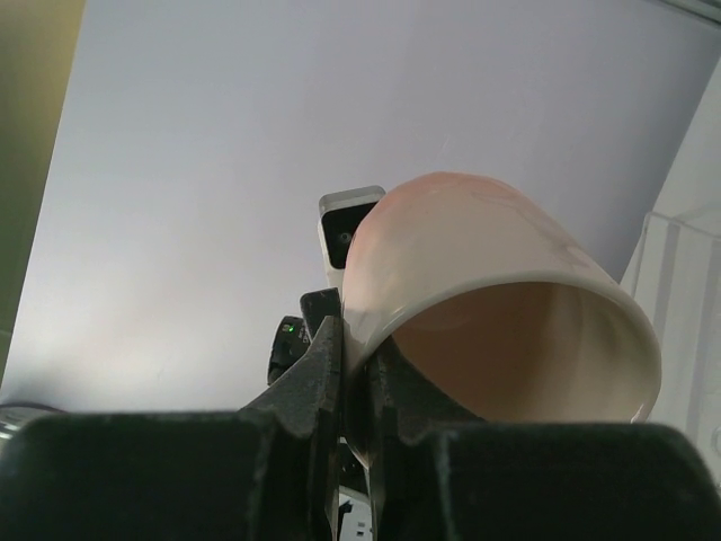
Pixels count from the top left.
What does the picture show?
A dark two-fingered gripper is at a tilted pale pinkish cup, with a plain light grey surface behind it and a clear plastic container at the right.
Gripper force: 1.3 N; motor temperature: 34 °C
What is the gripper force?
The gripper force is 1.3 N.
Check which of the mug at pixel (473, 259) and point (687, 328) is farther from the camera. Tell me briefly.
Point (687, 328) lies farther out.
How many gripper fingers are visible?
Two fingers
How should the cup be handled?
Grip it gently but firmly, avoiding knocks.
